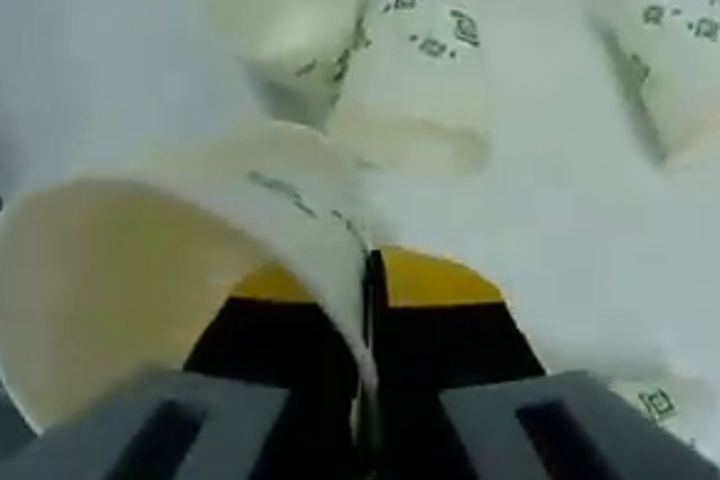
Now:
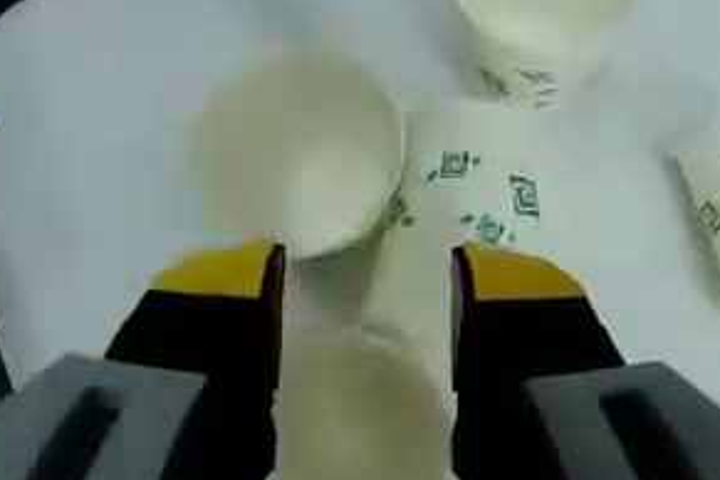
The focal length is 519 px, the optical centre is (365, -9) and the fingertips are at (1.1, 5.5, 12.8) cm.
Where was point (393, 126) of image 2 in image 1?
out of view
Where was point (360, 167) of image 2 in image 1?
out of view
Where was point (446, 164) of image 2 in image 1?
out of view
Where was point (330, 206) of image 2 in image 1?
[302, 26]
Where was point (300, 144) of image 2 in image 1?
out of view
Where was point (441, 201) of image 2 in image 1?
[394, 27]
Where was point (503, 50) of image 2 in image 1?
out of view
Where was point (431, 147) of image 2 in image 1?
out of view
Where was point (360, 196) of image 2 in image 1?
[327, 20]
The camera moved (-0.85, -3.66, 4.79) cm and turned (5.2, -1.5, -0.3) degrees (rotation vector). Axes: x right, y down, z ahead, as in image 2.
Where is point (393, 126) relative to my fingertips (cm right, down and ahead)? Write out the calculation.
In image 1: out of view, so can't triangulate
Depth by eye: about 15.7 cm
Right of the camera = (x - centre x) * depth / focal length = (393 - 365) * 15.7 / 519 = 0.8 cm
Down from the camera = (y - centre y) * depth / focal length = (126 - (-9)) * 15.7 / 519 = 4.1 cm
Offset = (right, down, depth) - fingertips = (0.8, 4.1, 15.7) - (1.1, 5.5, 12.8) = (-0.3, -1.4, 2.9) cm
Between the fingers? no
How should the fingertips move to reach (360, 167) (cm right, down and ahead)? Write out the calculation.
In image 1: out of view, so can't triangulate
Depth by eye: about 15.7 cm
Right of the camera: about -0.2 cm
Down from the camera: about 5.5 cm
Offset = (right, down, depth) - fingertips = (-0.2, 5.5, 15.7) - (1.1, 5.5, 12.8) = (-1.3, 0.0, 2.9) cm
Between the fingers? no
